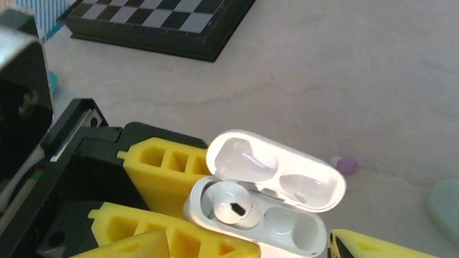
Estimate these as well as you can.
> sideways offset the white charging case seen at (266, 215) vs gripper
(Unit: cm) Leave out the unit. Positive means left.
-0.8
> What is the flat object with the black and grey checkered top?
A chessboard
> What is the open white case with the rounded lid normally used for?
Storing and charging wireless earbuds
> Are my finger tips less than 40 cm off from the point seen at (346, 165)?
yes
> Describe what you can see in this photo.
Yellow, ribbed gripper fingers on a black mechanism are next to an open white earbud case with one earbud inside, above a pale grey surface. A black and grey checkered board sits at the top left, and a small purple and white object lies beyond the case. Part of a pale rounded object shows at the right edge.
